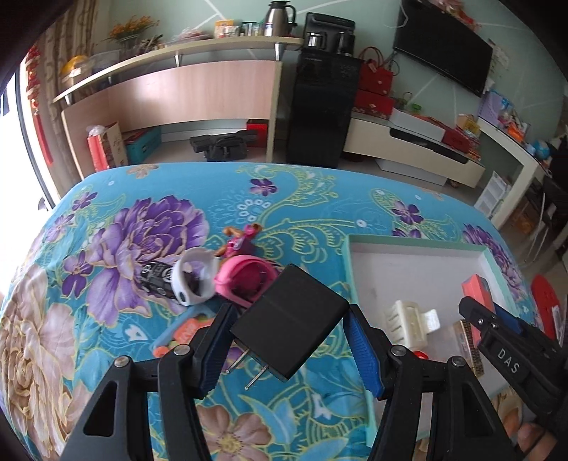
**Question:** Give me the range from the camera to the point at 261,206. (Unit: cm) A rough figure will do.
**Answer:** It's roughly 30 cm from the lens.

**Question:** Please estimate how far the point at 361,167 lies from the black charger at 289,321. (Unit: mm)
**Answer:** Roughly 1459 mm.

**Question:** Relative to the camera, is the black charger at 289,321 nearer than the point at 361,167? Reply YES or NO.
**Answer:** YES

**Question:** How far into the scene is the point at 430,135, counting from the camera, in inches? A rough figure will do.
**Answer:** About 44 in from the camera.

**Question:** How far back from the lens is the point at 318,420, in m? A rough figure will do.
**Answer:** That's 0.14 m.

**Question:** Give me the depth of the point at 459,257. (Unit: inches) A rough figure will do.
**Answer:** Looks like 11 in.

